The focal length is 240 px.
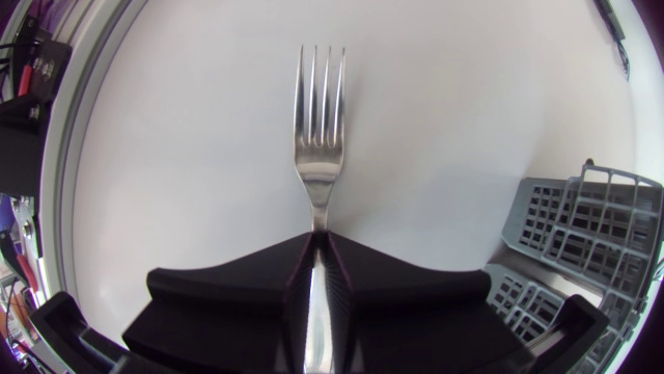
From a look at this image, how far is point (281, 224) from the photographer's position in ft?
0.377

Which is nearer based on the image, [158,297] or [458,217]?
[158,297]

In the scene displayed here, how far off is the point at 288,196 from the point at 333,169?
26mm

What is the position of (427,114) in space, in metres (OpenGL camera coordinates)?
(0.057, 0.032, -0.115)

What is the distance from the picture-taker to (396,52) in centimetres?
11.3

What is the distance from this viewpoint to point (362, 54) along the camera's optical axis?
11.2 cm

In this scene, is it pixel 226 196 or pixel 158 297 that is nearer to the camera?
pixel 158 297

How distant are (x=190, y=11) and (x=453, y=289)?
179 mm

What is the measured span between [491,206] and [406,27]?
121mm

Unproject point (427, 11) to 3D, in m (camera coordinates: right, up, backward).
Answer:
(0.067, 0.103, -0.112)

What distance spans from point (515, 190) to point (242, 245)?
0.175 meters

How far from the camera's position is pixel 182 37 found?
106 mm

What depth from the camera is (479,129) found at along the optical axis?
11.8 cm

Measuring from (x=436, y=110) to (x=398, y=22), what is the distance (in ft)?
0.186

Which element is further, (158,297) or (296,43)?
(296,43)

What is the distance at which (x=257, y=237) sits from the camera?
11.5 cm

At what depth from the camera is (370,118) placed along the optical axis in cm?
11.4

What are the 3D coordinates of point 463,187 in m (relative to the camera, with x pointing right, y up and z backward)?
(0.081, -0.007, -0.119)

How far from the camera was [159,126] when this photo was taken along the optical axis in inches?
4.27

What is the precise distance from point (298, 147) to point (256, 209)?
38 millimetres

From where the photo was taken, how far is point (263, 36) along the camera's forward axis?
109mm
